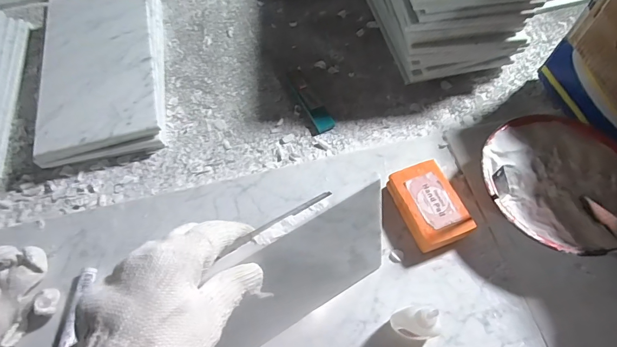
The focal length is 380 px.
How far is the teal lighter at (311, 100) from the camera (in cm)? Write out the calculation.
Endpoints: (291, 70), (327, 131)
Real size ≈ 10.0 cm
Size in the image = sqrt((327 - 291)^2 + (131 - 70)^2) = 71 px
Distance from the camera = focal length * real size / size in the image = 380 * 10.0 / 71 = 53.5 cm
